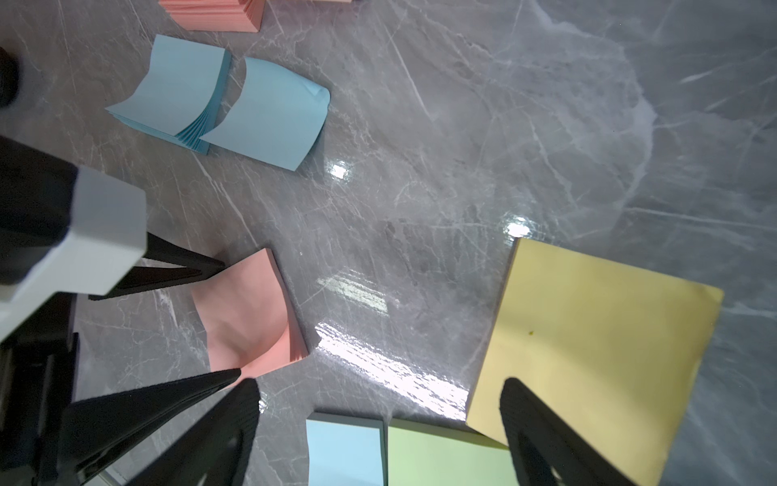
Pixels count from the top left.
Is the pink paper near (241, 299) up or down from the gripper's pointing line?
Down
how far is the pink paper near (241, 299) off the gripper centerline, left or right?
Left by 108 mm
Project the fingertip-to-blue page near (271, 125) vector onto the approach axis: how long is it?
Around 143 mm
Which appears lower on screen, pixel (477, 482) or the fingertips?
Pixel (477, 482)
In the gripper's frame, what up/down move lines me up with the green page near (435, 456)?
Down by 88 mm
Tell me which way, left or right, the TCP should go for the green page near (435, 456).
Right
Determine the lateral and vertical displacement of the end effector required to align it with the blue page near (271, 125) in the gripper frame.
Left by 79 mm, up by 67 mm
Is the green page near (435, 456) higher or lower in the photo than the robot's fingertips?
Lower
